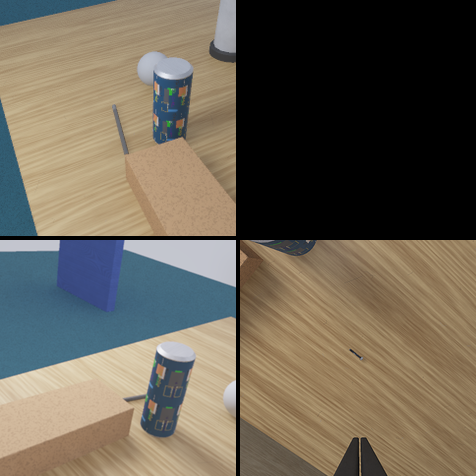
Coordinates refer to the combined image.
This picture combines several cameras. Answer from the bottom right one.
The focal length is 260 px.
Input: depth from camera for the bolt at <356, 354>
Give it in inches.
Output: Roughly 13.8 in.
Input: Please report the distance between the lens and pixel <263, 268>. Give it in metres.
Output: I'd say 0.319 m.
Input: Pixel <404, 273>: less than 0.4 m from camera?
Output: Yes.
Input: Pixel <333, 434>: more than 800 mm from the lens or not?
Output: No.
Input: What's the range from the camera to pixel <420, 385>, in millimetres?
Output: It's roughly 369 mm from the lens.
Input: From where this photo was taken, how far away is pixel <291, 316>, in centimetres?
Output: 33.7 cm, roughly.
